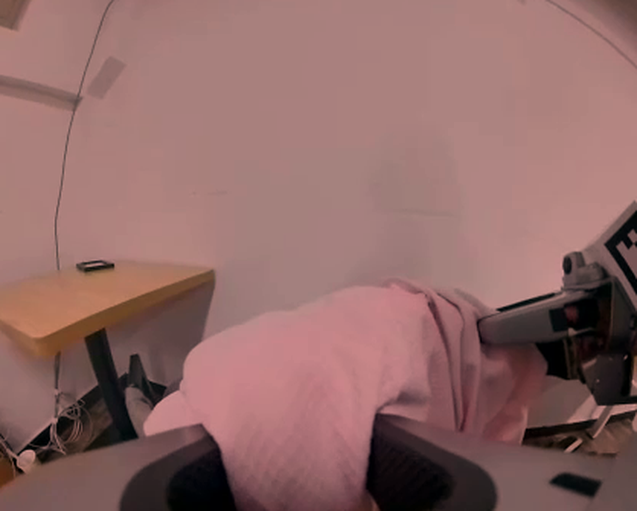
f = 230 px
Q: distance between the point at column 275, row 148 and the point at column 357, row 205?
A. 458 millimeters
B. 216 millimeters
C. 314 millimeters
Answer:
C. 314 millimeters
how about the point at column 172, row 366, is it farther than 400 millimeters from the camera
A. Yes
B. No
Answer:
A. Yes
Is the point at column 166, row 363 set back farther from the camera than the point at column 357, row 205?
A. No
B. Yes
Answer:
B. Yes
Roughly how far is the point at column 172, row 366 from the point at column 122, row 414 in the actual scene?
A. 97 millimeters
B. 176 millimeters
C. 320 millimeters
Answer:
C. 320 millimeters
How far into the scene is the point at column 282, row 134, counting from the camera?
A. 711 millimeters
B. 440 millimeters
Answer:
A. 711 millimeters
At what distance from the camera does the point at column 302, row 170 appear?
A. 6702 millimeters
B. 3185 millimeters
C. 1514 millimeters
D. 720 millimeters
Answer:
D. 720 millimeters
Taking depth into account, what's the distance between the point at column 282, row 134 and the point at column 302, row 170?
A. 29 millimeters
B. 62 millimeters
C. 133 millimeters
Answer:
C. 133 millimeters
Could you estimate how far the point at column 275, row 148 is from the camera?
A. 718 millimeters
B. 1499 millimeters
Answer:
A. 718 millimeters
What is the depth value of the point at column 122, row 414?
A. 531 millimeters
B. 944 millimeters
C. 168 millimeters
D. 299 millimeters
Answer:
A. 531 millimeters
